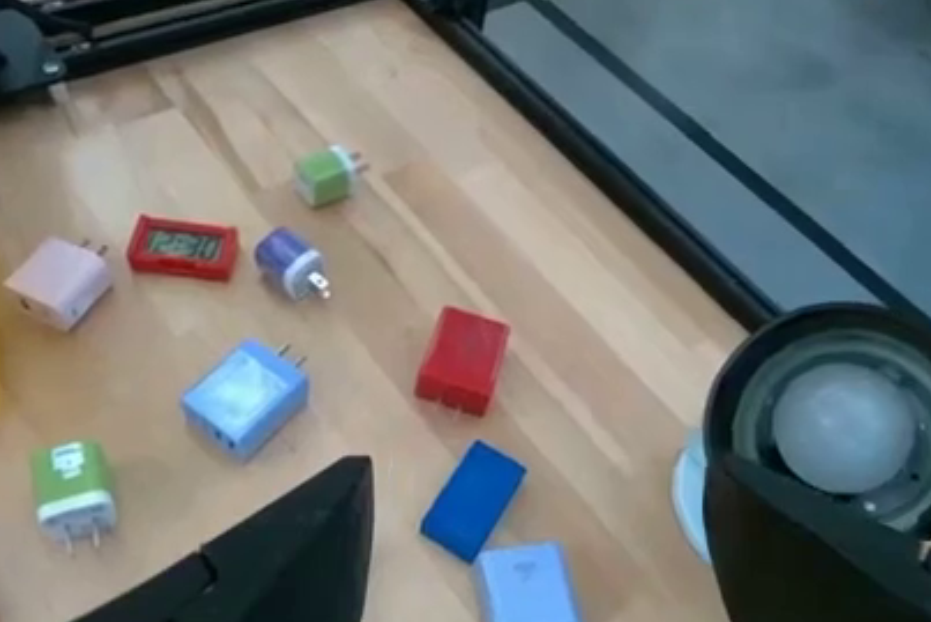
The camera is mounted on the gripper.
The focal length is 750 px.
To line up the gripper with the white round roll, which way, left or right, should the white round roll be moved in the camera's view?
left
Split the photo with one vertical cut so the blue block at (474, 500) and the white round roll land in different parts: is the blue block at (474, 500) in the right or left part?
left
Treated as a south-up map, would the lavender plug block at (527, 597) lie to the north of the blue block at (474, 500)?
yes
